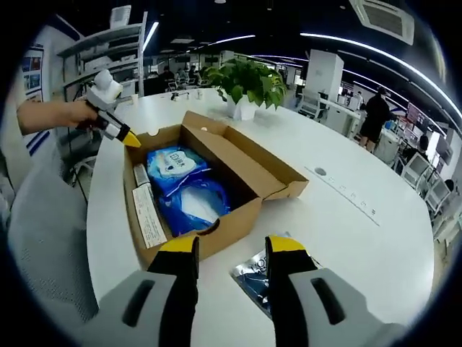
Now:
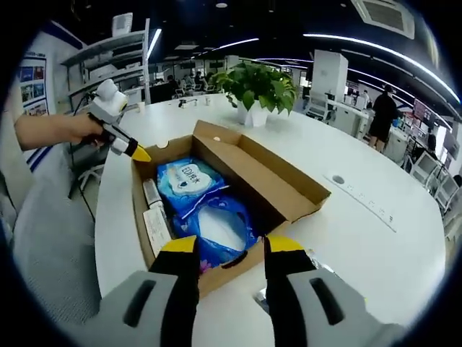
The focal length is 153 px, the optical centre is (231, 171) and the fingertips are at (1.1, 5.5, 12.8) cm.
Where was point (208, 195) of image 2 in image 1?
[191, 176]
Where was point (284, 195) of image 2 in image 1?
[262, 179]
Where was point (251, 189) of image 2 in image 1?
[231, 171]
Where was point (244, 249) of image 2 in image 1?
[217, 218]
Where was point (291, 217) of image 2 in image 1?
[263, 194]
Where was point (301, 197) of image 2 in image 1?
[276, 180]
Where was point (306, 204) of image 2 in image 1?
[278, 184]
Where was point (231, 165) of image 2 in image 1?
[215, 152]
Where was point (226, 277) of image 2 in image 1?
[202, 248]
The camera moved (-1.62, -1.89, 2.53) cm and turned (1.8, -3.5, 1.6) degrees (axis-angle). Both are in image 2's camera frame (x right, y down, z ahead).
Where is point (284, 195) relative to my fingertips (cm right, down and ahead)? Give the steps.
Same point in image 1: (262, 179)
Lens distortion: too large to triangulate
Depth by eye ≈ 23.9 cm
Right of the camera ≈ 8.8 cm
Down from the camera ≈ 4.1 cm
Offset = (right, down, depth) - fingertips = (8.8, 4.1, 23.9) - (1.1, 5.5, 12.8) = (7.7, -1.4, 11.1) cm
Between the fingers? no
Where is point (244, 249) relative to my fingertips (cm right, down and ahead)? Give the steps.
Same point in image 1: (217, 218)
Lens distortion: too large to triangulate
Depth by eye ≈ 17.6 cm
Right of the camera ≈ 1.6 cm
Down from the camera ≈ 10.0 cm
Offset = (right, down, depth) - fingertips = (1.6, 10.0, 17.6) - (1.1, 5.5, 12.8) = (0.5, 4.5, 4.8) cm
Between the fingers? no
